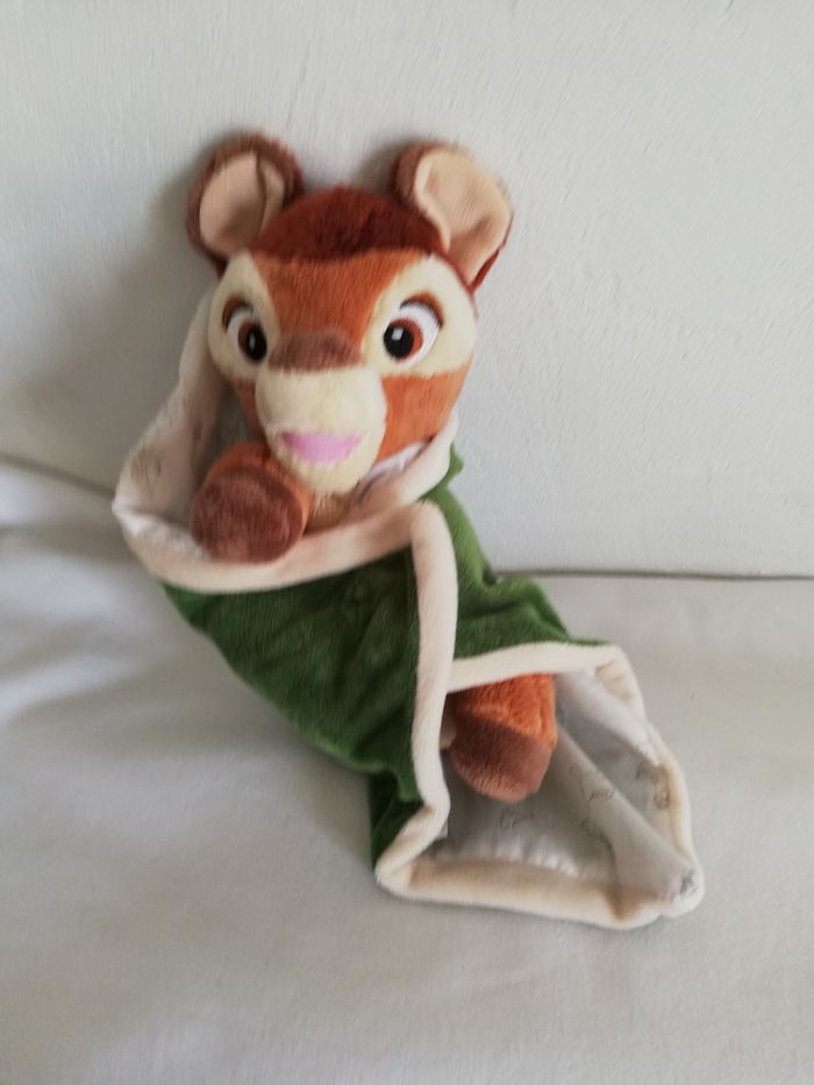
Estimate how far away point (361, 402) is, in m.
0.312
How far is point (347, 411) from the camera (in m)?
0.312
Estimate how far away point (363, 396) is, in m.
0.312
